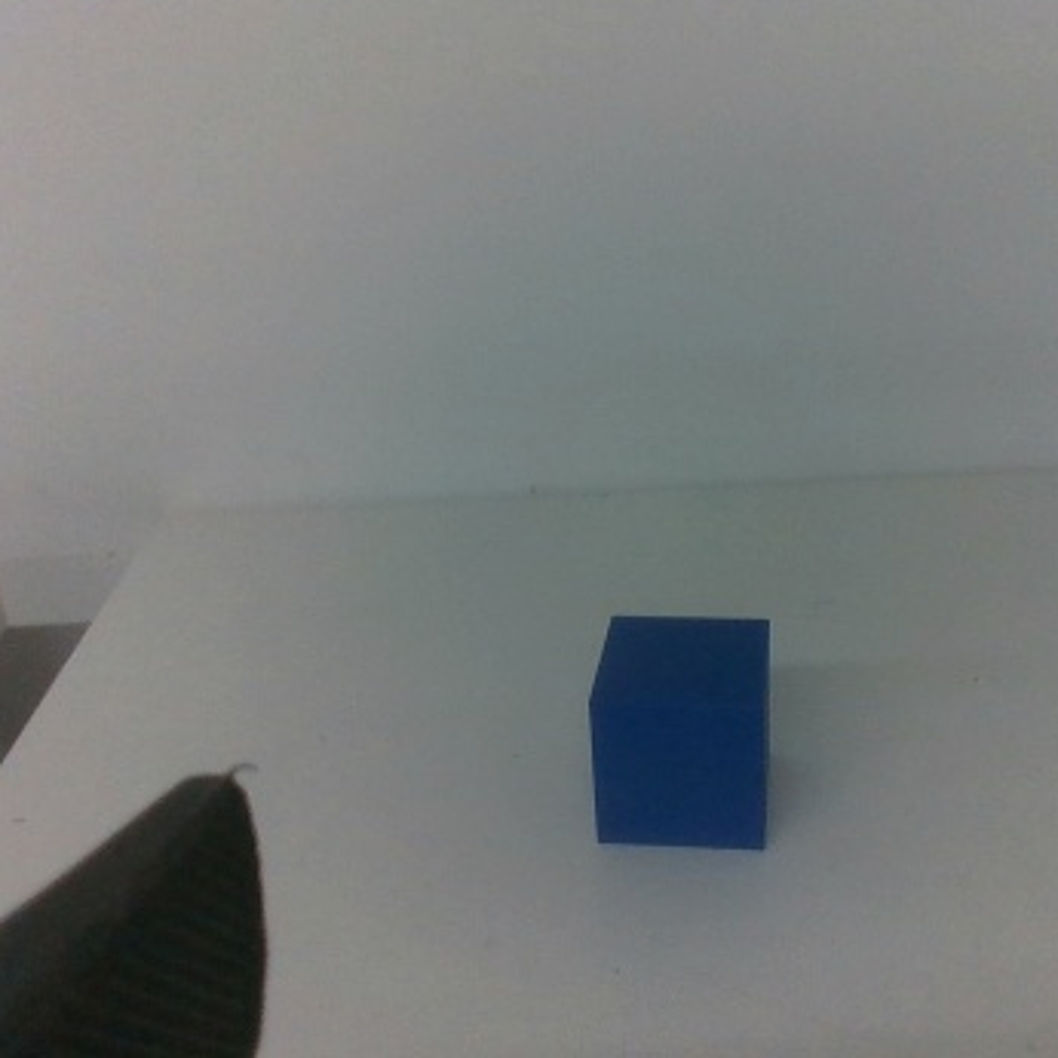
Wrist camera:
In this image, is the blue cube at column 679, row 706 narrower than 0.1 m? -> yes
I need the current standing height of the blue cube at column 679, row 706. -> I'd say 0.052 m.
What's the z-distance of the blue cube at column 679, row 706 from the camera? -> That's 0.391 m.
